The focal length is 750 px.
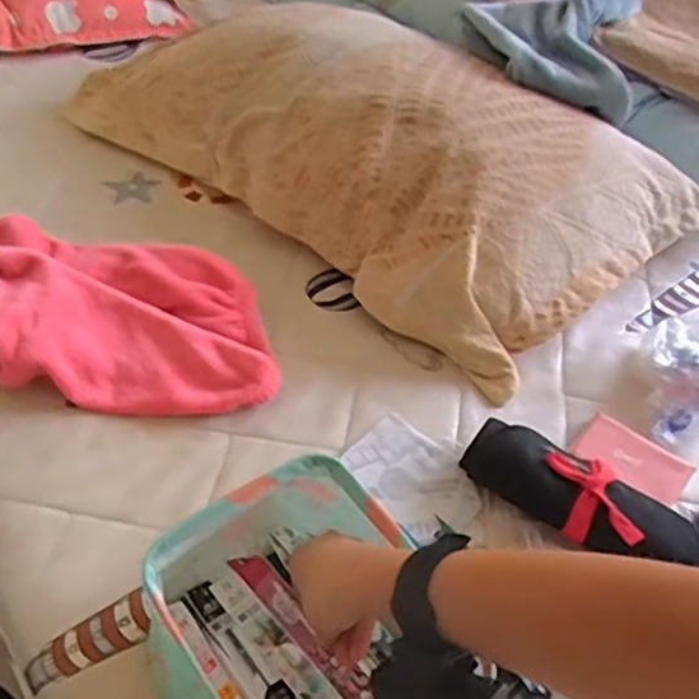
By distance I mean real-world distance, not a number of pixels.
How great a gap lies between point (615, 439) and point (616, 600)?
1.385 ft

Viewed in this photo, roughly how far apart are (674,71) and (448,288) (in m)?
0.475

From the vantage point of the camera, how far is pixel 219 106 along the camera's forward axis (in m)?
0.921

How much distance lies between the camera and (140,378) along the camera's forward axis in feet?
2.335

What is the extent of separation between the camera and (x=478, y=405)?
0.745m

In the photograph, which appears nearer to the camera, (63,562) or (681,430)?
(63,562)

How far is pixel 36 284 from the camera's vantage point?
71.6 centimetres

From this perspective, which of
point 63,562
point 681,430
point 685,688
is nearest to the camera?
point 685,688

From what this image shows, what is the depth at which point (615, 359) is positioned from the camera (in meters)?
0.796

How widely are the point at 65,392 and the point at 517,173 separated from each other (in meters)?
0.497

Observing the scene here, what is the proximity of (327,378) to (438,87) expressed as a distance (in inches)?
13.73

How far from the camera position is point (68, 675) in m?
0.547

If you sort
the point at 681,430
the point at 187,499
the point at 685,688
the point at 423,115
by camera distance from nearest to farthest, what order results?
the point at 685,688 → the point at 187,499 → the point at 681,430 → the point at 423,115

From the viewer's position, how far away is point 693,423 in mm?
728

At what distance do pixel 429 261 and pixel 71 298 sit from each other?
0.354 m

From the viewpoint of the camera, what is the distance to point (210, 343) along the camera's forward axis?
0.728m

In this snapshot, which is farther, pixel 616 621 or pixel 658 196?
pixel 658 196

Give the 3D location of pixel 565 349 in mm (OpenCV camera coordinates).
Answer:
(233, 0, 813)

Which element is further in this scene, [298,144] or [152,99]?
[152,99]

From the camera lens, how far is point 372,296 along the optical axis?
2.593ft

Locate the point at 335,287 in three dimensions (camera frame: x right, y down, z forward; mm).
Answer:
(-16, -69, 840)

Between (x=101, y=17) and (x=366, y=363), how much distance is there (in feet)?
2.400

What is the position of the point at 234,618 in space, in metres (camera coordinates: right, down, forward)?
(-0.087, 0.205, 0.573)
